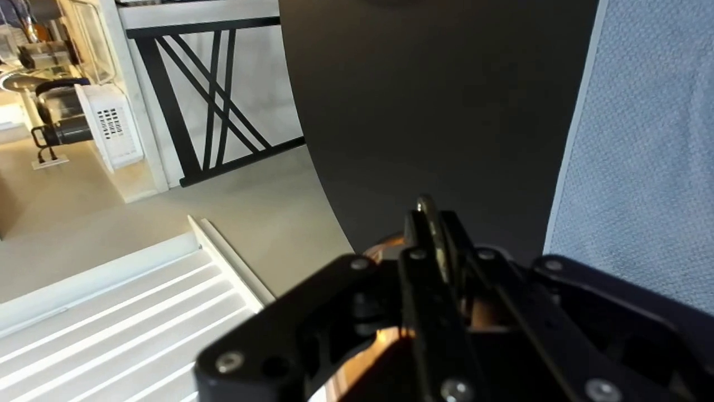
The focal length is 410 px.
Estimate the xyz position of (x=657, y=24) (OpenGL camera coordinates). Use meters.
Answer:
(0.225, 0.134, -0.310)

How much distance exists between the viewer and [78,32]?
1.527 metres

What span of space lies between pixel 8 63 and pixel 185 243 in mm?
1898

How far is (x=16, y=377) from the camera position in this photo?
87.8 centimetres

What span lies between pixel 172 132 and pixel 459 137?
100.0cm

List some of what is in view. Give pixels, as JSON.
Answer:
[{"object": "copper wall", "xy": [365, 358]}]

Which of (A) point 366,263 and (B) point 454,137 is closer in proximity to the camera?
(A) point 366,263

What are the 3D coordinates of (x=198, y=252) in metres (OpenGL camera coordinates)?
(-0.496, -0.157, -1.265)

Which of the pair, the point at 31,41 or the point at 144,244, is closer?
the point at 144,244

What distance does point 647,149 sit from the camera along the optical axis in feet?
1.132

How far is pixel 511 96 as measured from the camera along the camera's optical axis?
429mm

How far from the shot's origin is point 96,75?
1.493 meters

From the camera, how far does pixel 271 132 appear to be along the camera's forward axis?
1.751m

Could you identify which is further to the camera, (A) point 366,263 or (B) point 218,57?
(B) point 218,57

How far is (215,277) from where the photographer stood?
3.769 feet

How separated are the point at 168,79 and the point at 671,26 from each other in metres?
1.219

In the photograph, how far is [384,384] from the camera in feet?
0.265

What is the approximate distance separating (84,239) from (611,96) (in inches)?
55.71
